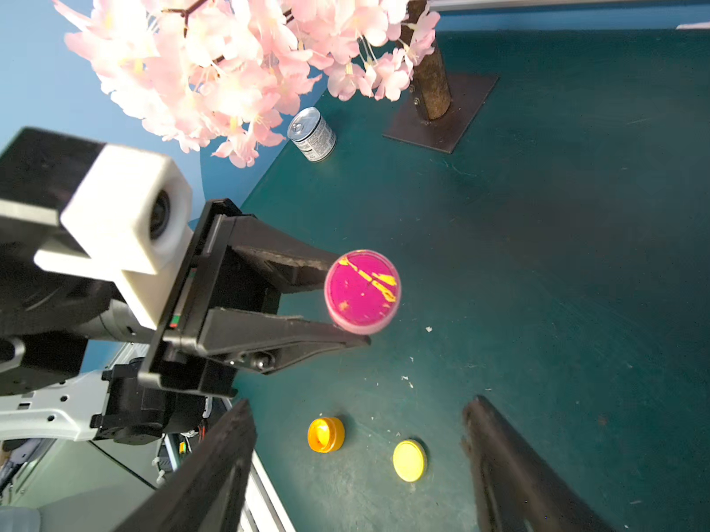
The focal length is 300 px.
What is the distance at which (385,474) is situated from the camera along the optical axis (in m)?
0.34

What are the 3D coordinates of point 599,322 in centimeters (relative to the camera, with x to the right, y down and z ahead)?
(23.7, 5.0, 29.3)

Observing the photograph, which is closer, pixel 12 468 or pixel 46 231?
pixel 46 231

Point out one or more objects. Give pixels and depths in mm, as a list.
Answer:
- dark base plate [451,131]: 458 mm
- lid [363,291]: 132 mm

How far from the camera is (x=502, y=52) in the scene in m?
0.47

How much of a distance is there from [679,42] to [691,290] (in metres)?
0.30

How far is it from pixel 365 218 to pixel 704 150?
1.272 feet

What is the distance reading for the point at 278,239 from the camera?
6.36 inches

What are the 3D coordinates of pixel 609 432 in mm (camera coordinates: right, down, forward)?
(219, 133, 264)

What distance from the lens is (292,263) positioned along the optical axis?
161 mm

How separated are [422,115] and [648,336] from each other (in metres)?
0.39

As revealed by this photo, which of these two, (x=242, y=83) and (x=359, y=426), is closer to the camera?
(x=242, y=83)

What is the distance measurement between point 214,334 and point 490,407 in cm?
11.4

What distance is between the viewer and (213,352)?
0.14 meters

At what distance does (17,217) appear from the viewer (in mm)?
86

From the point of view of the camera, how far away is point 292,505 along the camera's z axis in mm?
370

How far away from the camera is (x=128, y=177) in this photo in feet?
0.29

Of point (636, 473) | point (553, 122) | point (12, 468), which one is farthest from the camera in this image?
point (12, 468)
